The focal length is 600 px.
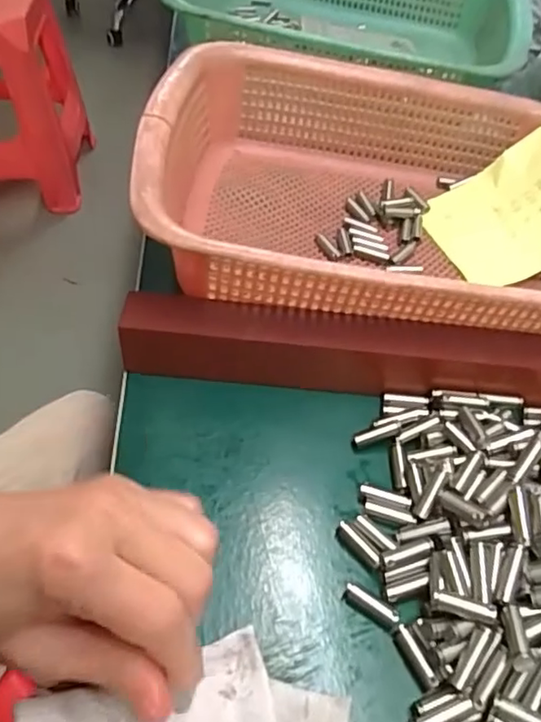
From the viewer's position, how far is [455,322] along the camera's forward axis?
0.32 metres

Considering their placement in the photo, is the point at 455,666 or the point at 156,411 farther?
the point at 156,411

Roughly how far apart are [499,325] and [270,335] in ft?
0.41

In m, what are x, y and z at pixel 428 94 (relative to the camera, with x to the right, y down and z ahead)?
(0.117, -0.196, 0.421)

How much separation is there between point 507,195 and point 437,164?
0.06 meters

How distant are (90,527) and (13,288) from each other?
1593mm

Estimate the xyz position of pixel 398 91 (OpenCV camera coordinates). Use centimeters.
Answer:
(9.4, -19.9, 42.2)

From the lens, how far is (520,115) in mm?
422

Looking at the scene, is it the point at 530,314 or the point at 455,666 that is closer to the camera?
the point at 455,666

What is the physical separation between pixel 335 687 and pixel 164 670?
0.07m

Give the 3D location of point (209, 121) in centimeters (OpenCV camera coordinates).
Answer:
(-4.3, -17.2, 42.0)

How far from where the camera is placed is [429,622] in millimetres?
252

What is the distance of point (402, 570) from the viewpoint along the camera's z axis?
0.890 ft

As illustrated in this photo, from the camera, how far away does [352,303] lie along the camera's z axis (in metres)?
0.32

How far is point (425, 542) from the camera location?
27.4 cm

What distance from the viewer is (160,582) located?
0.700 feet

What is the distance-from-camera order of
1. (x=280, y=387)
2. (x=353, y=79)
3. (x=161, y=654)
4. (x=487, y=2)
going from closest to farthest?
(x=161, y=654) < (x=280, y=387) < (x=353, y=79) < (x=487, y=2)

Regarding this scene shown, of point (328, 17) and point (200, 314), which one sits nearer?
point (200, 314)

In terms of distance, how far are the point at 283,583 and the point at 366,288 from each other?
0.14m

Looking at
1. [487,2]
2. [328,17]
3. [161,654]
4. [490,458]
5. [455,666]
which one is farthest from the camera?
[328,17]

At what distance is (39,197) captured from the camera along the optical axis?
5.009 feet

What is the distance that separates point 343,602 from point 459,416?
0.363ft

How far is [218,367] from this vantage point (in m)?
0.33
